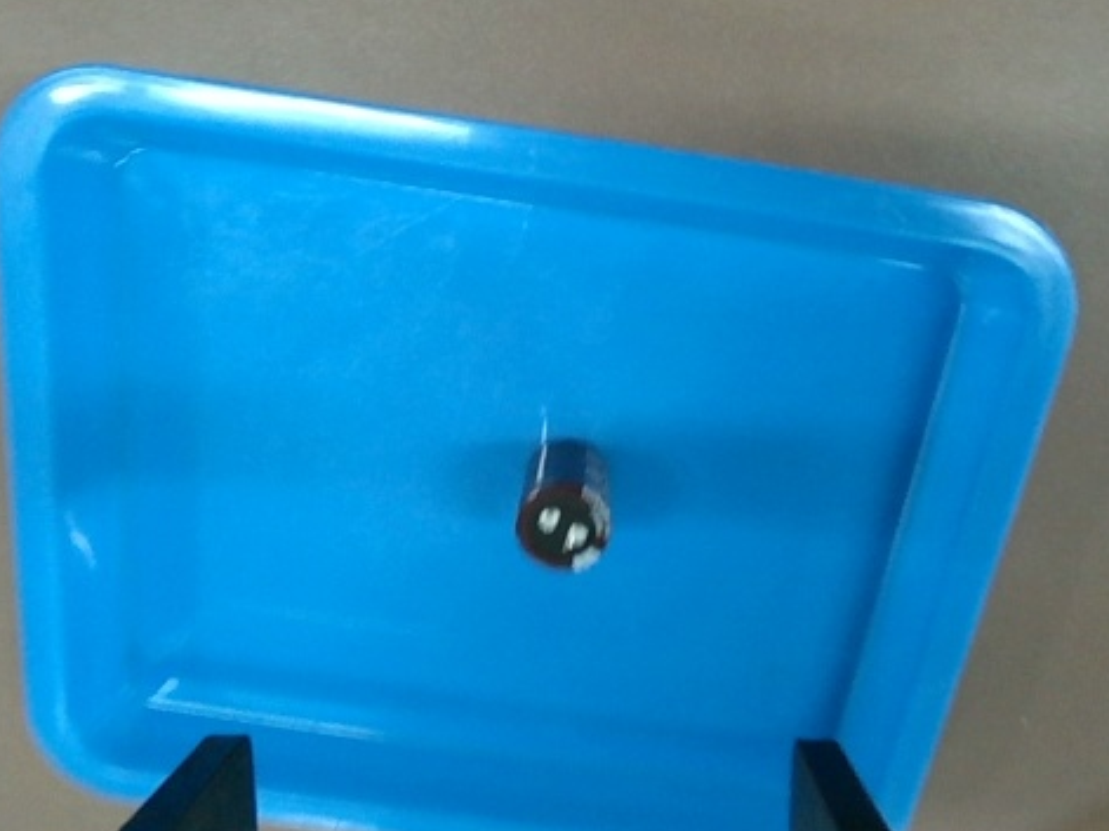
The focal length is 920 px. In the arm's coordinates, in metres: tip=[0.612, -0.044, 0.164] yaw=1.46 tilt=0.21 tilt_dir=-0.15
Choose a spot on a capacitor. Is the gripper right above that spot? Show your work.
Capacitor: pixel (563, 519)
Going straight down, the gripper lands at: (548, 530)
Gap right in the image ≈ 0.005 m
Gap up in the image ≈ 0.005 m
Image right, in the arm's axes = (cos(yaw), sin(yaw)) = (cos(1.46), sin(1.46)) = (0.111, 0.994)
Image up, in the arm's axes = (-sin(yaw), cos(yaw)) = (-0.994, 0.111)
Move = gap right × image right + gap up × image up = 0.005 × (0.111, 0.994) + 0.005 × (-0.994, 0.111) = (-0.004, 0.006) m
New position = tip + move = (0.612, -0.044) + (-0.004, 0.006) = (0.608, -0.038) m
Distance to move = √((-0.004)² + 0.006²) = 0.007 m
Lined up (within 0.02 m)? 0.007 < 0.02, so yes
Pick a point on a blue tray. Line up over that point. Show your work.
Blue tray: pixel (302, 323)
Going straight down, the gripper lands at: (548, 530)
Gap right in the image ≈ -0.085 m
Gap up in the image ≈ 0.057 m
Image right, in the arm's axes = (cos(yaw), sin(yaw)) = (cos(1.46), sin(1.46)) = (0.111, 0.994)
Image up, in the arm's axes = (-sin(yaw), cos(yaw)) = (-0.994, 0.111)
Move = gap right × image right + gap up × image up = -0.085 × (0.111, 0.994) + 0.057 × (-0.994, 0.111) = (-0.066, -0.078) m
New position = tip + move = (0.612, -0.044) + (-0.066, -0.078) = (0.546, -0.122) m
Distance to move = √((-0.066)² + (-0.078)²) = 0.102 m
Lined up before the move (within 0.02 m)? 0.102 ≥ 0.02, so no
